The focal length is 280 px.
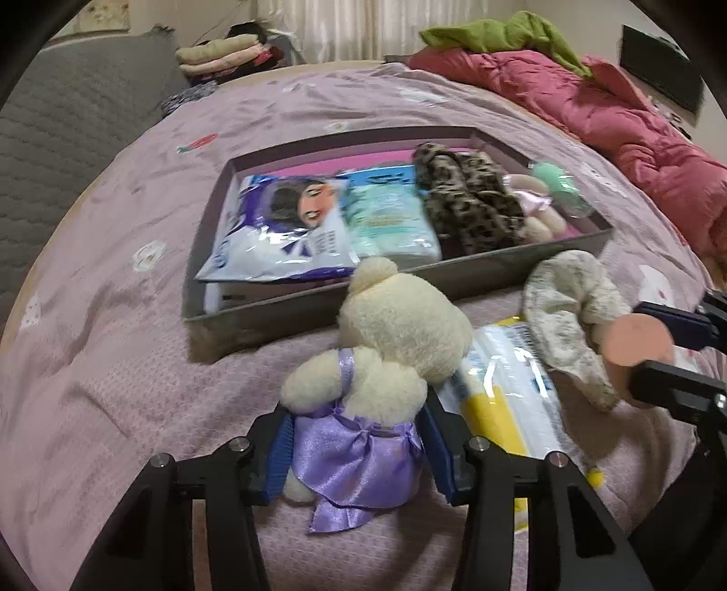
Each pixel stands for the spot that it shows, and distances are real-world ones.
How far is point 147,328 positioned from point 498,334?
21.6cm

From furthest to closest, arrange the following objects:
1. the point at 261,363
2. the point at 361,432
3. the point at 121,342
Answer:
the point at 121,342
the point at 261,363
the point at 361,432

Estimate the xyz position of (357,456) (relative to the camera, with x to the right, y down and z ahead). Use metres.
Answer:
(-0.001, 0.048, 0.088)

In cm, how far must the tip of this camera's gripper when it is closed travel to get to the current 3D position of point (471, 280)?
8.0

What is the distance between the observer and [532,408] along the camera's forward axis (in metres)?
0.102

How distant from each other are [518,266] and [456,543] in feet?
0.480

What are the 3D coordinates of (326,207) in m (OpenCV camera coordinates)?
(-0.019, -0.059, 0.140)

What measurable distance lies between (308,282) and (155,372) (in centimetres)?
10.3

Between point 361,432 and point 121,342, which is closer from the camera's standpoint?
point 361,432

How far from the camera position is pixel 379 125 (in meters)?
0.318

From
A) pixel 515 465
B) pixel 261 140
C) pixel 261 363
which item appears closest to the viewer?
pixel 515 465

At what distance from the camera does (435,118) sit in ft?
1.074

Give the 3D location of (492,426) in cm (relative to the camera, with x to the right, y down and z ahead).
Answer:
(5.5, 4.5, 10.2)

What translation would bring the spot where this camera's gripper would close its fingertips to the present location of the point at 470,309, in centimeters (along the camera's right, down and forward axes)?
(6.0, -4.0, 1.4)

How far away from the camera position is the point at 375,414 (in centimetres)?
9.1

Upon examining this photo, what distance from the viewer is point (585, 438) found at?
0.313 ft

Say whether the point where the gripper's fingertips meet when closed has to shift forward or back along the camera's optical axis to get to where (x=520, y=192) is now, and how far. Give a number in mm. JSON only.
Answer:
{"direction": "forward", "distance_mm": 36}

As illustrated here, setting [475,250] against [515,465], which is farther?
[475,250]

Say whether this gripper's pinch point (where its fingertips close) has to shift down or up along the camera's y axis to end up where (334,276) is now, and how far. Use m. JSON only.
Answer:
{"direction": "up", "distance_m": 0.053}

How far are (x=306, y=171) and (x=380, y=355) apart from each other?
9.39 inches

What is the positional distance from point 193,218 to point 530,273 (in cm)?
27.7

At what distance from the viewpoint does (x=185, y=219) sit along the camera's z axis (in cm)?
21.4

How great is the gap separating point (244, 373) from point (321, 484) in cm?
6.3

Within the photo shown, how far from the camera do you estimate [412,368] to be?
9.9 centimetres

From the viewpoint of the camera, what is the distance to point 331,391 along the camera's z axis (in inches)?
3.64

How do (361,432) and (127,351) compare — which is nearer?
(361,432)

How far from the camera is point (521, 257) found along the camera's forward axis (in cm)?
13.4
